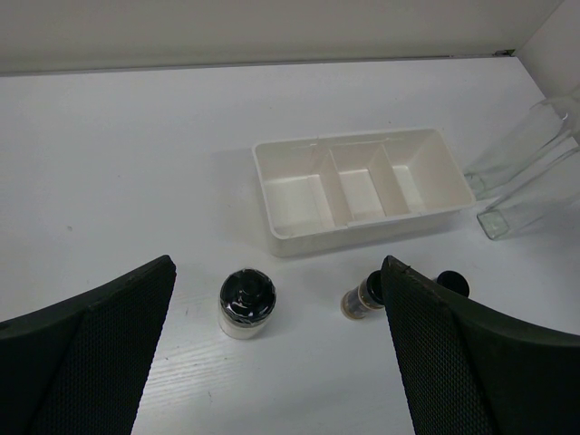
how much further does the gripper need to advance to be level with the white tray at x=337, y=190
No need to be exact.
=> 11 inches
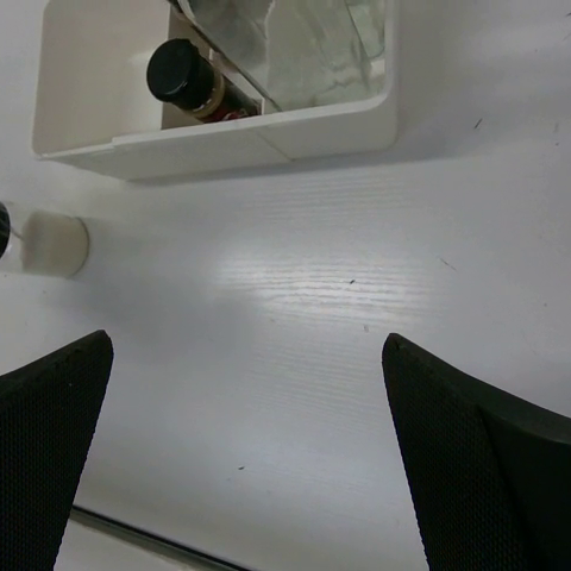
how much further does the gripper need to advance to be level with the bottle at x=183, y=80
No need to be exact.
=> 8 inches
